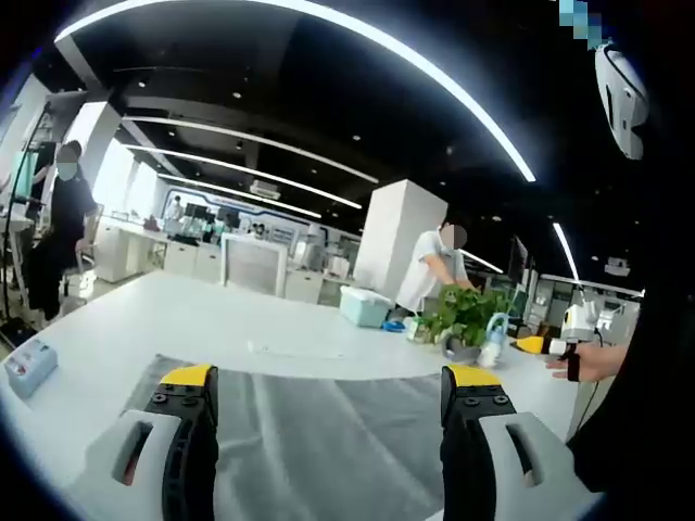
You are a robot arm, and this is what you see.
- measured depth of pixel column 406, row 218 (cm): 355.4
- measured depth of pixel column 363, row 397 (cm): 38.7
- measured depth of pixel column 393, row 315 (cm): 101.2
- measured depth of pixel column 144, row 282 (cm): 61.5
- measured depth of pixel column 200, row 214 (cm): 485.2
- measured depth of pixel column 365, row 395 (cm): 39.6
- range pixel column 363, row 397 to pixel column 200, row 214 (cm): 582.8
